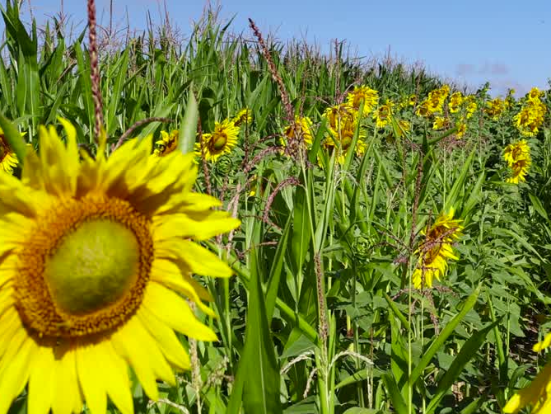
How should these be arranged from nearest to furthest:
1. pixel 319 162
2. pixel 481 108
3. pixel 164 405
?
pixel 164 405
pixel 319 162
pixel 481 108

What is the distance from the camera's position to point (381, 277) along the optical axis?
2.45 metres

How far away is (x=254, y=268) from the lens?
1.03 metres

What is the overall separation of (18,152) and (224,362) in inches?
27.8

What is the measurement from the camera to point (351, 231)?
8.58 ft

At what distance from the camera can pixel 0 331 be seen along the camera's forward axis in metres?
0.90

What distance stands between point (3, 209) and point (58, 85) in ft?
10.6

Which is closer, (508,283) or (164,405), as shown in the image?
(164,405)

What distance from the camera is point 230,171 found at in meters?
3.42

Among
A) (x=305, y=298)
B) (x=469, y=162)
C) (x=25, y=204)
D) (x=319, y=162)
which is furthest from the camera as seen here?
(x=469, y=162)

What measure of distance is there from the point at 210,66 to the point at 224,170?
2081 mm

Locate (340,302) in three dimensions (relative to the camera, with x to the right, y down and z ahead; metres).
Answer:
(0.22, 0.32, 2.28)

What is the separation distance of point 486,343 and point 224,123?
6.50 ft

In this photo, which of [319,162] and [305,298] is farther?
[319,162]

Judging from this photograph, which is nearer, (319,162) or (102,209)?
(102,209)

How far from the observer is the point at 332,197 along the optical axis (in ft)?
6.65

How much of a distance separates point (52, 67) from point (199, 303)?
3830 mm

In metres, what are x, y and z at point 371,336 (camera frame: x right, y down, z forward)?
(0.30, 0.40, 2.05)

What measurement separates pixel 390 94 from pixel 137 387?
9.89 metres

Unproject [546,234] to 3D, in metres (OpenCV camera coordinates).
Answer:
(1.63, 0.17, 3.91)

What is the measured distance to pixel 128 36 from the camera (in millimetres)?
5129

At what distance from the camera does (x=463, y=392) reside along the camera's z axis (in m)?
2.35

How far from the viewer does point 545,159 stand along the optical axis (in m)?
5.23
